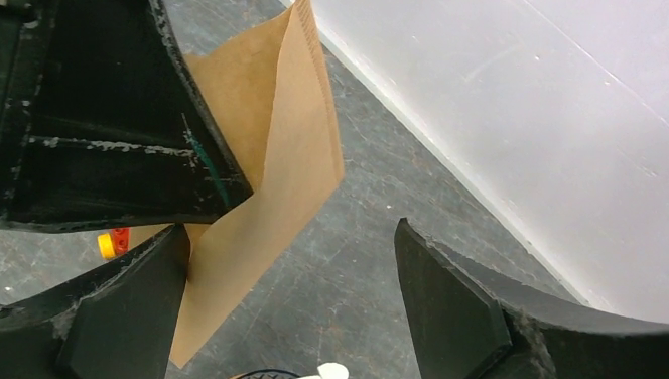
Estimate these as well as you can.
[request] Tell me the distance between the brown paper coffee filter located at x=274, y=161 and point x=39, y=218. Answer in centimetres.
[reply] Somewhere around 7.1 centimetres.
[request] Work out which of point x=60, y=353 and point x=567, y=114 is closer to the camera.
[reply] Point x=60, y=353, I think.
[request] distance camera the brown paper coffee filter located at x=274, y=161
Answer in centimetres.
[reply] 14.5 centimetres or so.
[request] Not the pixel distance, the real one: how far is point x=90, y=74 from point x=494, y=64, in centimetres?
[reply] Around 54.6 centimetres.
[request] Could you check which is nearer to the camera, point x=237, y=91 or point x=90, y=74?
[reply] The closer one is point x=90, y=74.
[request] What depth would a depth sensor at the camera report for point x=494, y=64, in centimetres?
[reply] Roughly 56.2 centimetres.
